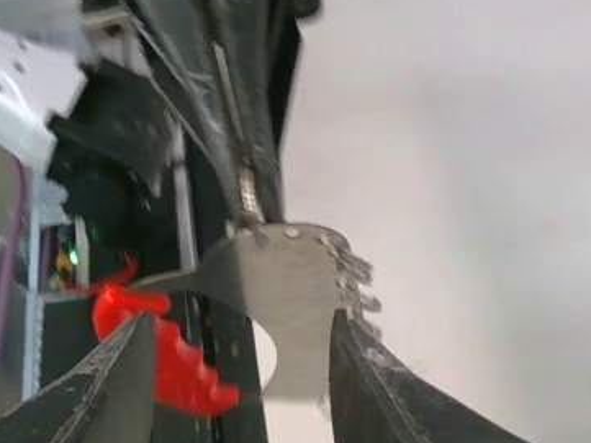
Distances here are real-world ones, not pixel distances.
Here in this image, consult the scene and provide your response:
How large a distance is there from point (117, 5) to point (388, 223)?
0.355 m

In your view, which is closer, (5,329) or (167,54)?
(167,54)

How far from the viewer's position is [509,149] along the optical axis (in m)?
0.579

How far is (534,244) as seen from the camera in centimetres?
53.0

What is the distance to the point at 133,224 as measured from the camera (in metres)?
0.482

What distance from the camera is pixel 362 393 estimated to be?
10.3 cm

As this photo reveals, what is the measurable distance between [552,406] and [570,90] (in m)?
0.280

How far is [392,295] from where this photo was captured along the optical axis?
51.2 cm

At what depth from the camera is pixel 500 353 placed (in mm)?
483

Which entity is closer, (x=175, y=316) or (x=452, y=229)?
(x=175, y=316)

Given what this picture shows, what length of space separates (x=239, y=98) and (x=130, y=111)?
27.3cm

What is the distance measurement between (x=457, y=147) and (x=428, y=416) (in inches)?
20.08

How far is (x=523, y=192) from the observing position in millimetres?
555

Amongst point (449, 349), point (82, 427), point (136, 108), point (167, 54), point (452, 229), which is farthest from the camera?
point (452, 229)

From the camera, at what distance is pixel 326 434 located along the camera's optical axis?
45.7 cm

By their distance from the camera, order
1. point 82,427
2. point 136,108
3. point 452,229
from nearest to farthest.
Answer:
point 82,427 < point 136,108 < point 452,229

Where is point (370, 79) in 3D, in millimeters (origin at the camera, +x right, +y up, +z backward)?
(65, 124, -630)

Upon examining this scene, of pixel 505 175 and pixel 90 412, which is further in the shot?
pixel 505 175

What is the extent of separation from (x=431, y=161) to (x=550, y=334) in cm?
16.6

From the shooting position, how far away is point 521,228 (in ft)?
1.764

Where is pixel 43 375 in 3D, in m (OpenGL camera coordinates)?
(-0.177, -0.108, -0.481)

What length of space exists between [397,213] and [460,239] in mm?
52

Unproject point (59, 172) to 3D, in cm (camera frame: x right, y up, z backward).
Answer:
(-14.7, 3.0, -43.2)
